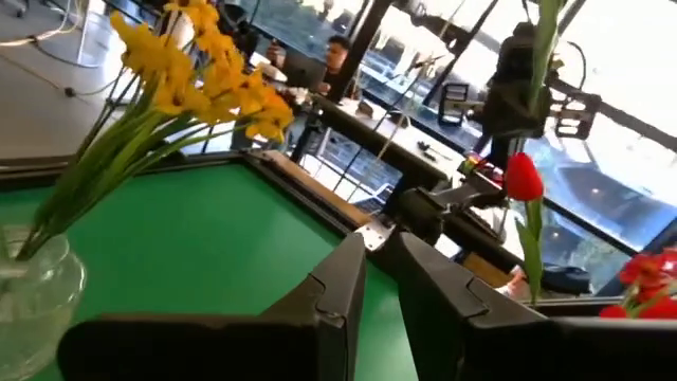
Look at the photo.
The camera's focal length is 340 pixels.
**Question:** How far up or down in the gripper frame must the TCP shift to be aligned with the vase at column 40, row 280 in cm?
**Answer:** 6.9 cm down in the wrist view.

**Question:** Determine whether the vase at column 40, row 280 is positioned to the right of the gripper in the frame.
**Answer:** no

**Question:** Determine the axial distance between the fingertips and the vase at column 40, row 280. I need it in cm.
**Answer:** Looks like 8.5 cm.

